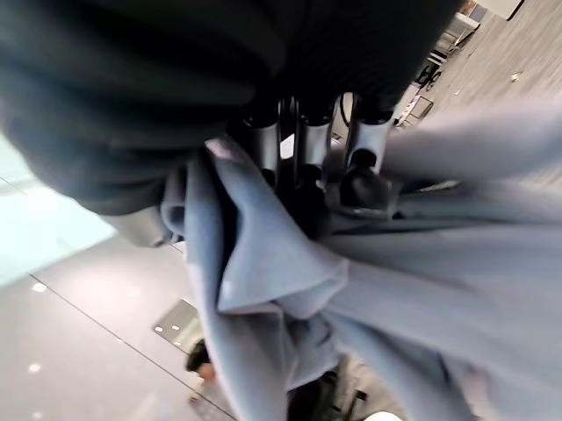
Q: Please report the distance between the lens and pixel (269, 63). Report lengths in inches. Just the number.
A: 5.3
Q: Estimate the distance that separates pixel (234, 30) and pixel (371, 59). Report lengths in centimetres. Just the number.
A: 8.3
